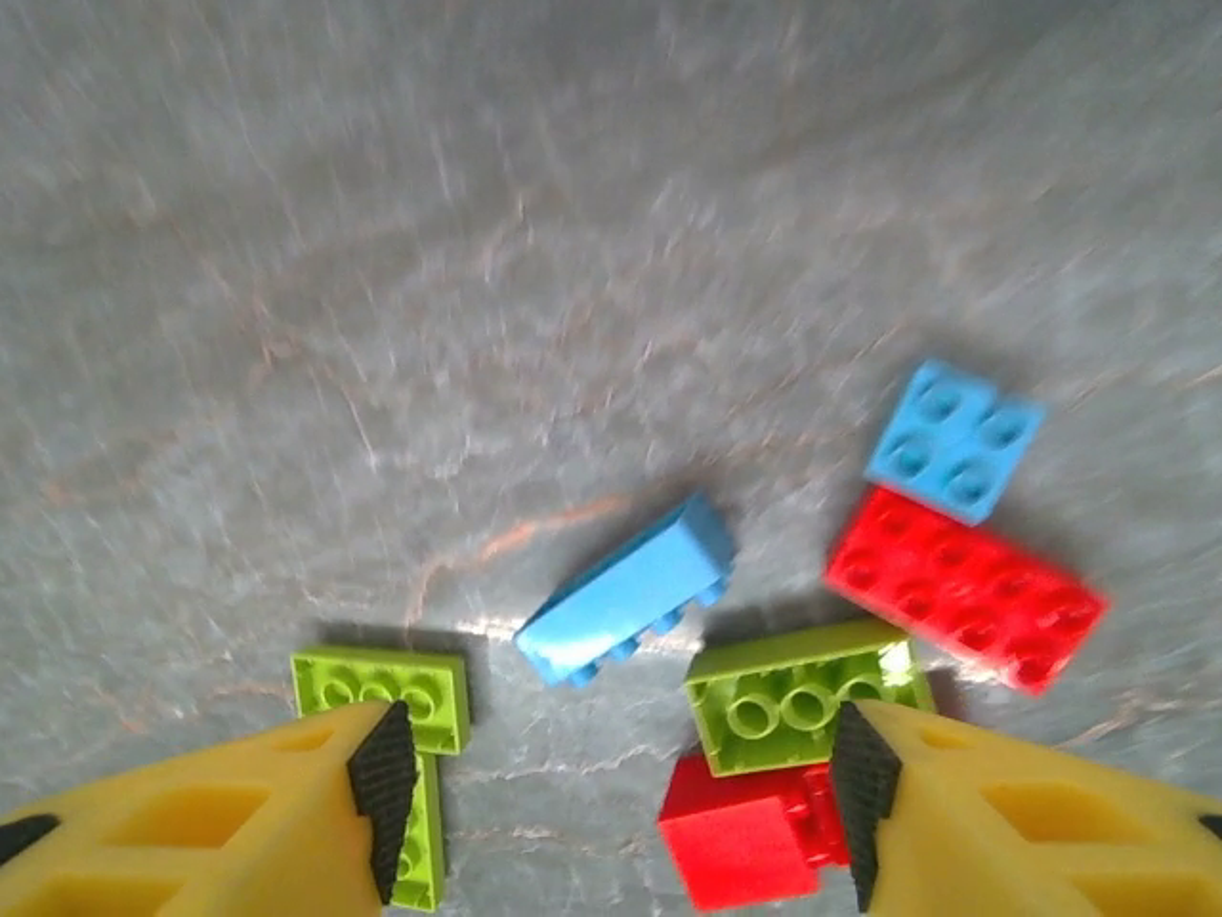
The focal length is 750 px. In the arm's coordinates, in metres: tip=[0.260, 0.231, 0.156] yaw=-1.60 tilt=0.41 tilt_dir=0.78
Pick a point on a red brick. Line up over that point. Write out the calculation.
Red brick: at (965, 587)
Where the gripper would land: (758, 493)
Gap right in the picture ≈ 0.057 m
Gap up in the picture ≈ -0.017 m
Picture right, in the arm's axes = (cos(yaw), sin(yaw)) = (cos(-1.60), sin(-1.60)) = (-0.029, -1.000)
Picture up, in the arm's axes = (-sin(yaw), cos(yaw)) = (1.000, -0.029)
Move = gap right * picture right + gap up * picture up = 0.057 * (-0.029, -1.000) + (-0.017) * (1.000, -0.029) = (-0.019, -0.057) m
New position = tip + move = (0.260, 0.231) + (-0.019, -0.057) = (0.241, 0.174) m
Distance to move = sqrt((-0.019)^2 + (-0.057)^2) = 0.060 m
Lined up already (within 0.02 m)? 0.060 >= 0.02, so no
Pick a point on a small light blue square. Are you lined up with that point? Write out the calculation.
Small light blue square: at (955, 440)
Where the gripper would land: (758, 493)
Gap right in the picture ≈ 0.051 m
Gap up in the picture ≈ 0.022 m
Picture right, in the arm's axes = (cos(yaw), sin(yaw)) = (cos(-1.60), sin(-1.60)) = (-0.029, -1.000)
Picture up, in the arm's axes = (-sin(yaw), cos(yaw)) = (1.000, -0.029)
Move = gap right * picture right + gap up * picture up = 0.051 * (-0.029, -1.000) + 0.022 * (1.000, -0.029) = (0.021, -0.052) m
New position = tip + move = (0.260, 0.231) + (0.021, -0.052) = (0.281, 0.179) m
Distance to move = sqrt(0.021^2 + (-0.052)^2) = 0.056 m
Lined up (within 0.02 m)? 0.056 >= 0.02, so no
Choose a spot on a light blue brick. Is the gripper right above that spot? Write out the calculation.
Light blue brick: at (629, 591)
Where the gripper would land: (758, 493)
Gap right in the picture ≈ -0.031 m
Gap up in the picture ≈ -0.023 m
Picture right, in the arm's axes = (cos(yaw), sin(yaw)) = (cos(-1.60), sin(-1.60)) = (-0.029, -1.000)
Picture up, in the arm's axes = (-sin(yaw), cos(yaw)) = (1.000, -0.029)
Move = gap right * picture right + gap up * picture up = -0.031 * (-0.029, -1.000) + (-0.023) * (1.000, -0.029) = (-0.022, 0.032) m
New position = tip + move = (0.260, 0.231) + (-0.022, 0.032) = (0.238, 0.263) m
Distance to move = sqrt((-0.022)^2 + 0.032^2) = 0.039 m
Lined up (within 0.02 m)? 0.039 >= 0.02, so no
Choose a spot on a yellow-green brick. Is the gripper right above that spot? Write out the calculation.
Yellow-green brick: at (802, 694)
Where the gripper would land: (758, 493)
Gap right in the picture ≈ 0.016 m
Gap up in the picture ≈ -0.058 m
Picture right, in the arm's axes = (cos(yaw), sin(yaw)) = (cos(-1.60), sin(-1.60)) = (-0.029, -1.000)
Picture up, in the arm's axes = (-sin(yaw), cos(yaw)) = (1.000, -0.029)
Move = gap right * picture right + gap up * picture up = 0.016 * (-0.029, -1.000) + (-0.058) * (1.000, -0.029) = (-0.058, -0.014) m
New position = tip + move = (0.260, 0.231) + (-0.058, -0.014) = (0.202, 0.217) m
Distance to move = sqrt((-0.058)^2 + (-0.014)^2) = 0.060 m
Lined up (within 0.02 m)? 0.060 >= 0.02, so no
